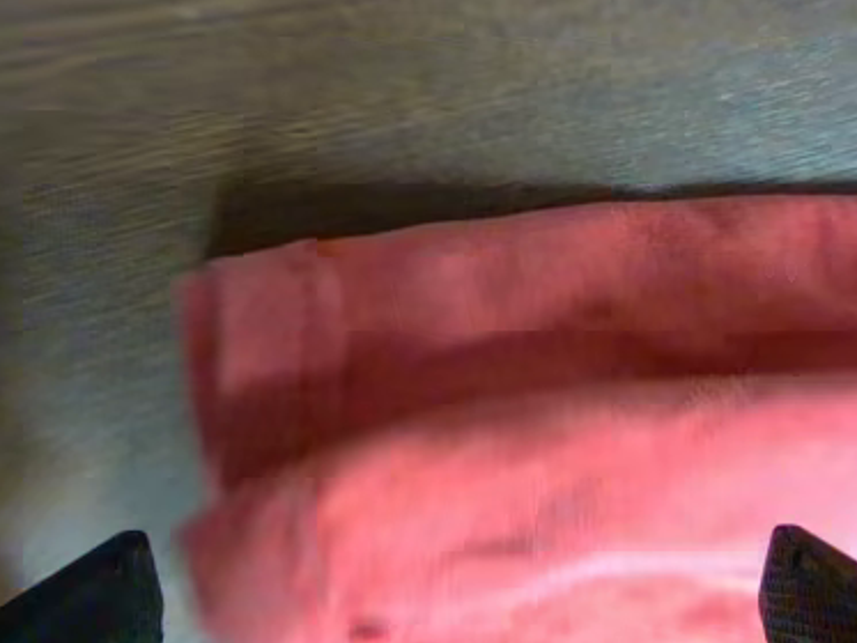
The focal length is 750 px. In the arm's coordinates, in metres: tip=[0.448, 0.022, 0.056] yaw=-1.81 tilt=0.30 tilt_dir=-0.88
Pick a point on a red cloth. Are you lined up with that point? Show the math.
Red cloth: pixel (497, 467)
Where the gripper would land: (420, 447)
Error right in the picture: about 0.014 m
Error up in the picture: about -0.005 m
Picture right, in the arm's axes = (cos(yaw), sin(yaw)) = (cos(-1.81), sin(-1.81)) = (-0.237, -0.972)
Picture up, in the arm's axes = (-sin(yaw), cos(yaw)) = (0.972, -0.237)
Move = error right * picture right + error up * picture up = 0.014 * (-0.237, -0.972) + (-0.005) * (0.972, -0.237) = (-0.008, -0.012) m
New position = tip + move = (0.448, 0.022) + (-0.008, -0.012) = (0.440, 0.010) m
Length of the move = sqrt((-0.008)^2 + (-0.012)^2) = 0.014 m
Lined up (within 0.02 m)? 0.014 < 0.02, so yes
